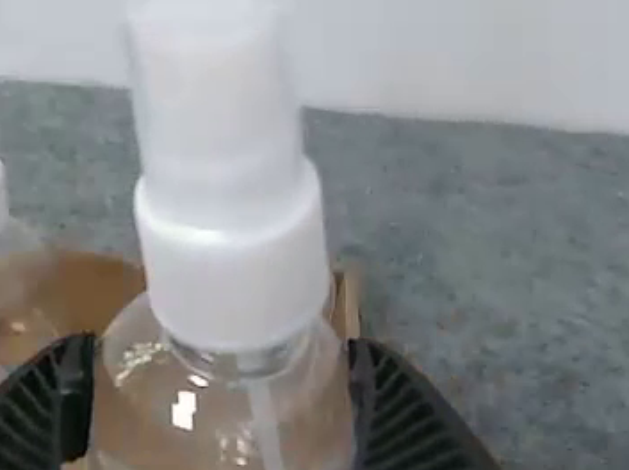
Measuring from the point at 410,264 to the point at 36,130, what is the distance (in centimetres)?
23.0

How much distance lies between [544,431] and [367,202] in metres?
0.15

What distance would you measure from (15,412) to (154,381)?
0.064 ft

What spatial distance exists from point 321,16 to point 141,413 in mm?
378

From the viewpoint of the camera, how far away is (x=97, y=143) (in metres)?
0.45

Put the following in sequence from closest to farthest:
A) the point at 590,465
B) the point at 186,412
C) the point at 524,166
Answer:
the point at 186,412
the point at 590,465
the point at 524,166

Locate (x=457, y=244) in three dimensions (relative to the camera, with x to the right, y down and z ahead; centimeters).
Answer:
(7.1, 0.5, 41.1)

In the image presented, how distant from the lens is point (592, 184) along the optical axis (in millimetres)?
450

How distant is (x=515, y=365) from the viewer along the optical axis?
0.36 meters

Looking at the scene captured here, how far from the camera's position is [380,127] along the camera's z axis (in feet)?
1.52

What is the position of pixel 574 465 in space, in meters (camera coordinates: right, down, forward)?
(0.102, 0.091, 0.332)

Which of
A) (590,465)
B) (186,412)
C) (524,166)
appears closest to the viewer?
(186,412)

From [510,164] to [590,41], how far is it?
0.274ft

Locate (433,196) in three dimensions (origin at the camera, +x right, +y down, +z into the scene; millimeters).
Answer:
(64, -21, 437)

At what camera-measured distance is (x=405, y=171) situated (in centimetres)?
44.9

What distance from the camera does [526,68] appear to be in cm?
47.6

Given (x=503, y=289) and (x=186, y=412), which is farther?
(x=503, y=289)

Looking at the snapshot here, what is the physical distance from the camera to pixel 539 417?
1.128 feet

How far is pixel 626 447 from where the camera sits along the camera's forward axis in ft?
1.11

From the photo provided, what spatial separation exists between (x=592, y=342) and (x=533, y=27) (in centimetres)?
18.4

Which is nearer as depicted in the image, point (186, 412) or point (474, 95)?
point (186, 412)

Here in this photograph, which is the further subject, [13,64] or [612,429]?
[13,64]

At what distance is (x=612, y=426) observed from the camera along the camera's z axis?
34.5 centimetres
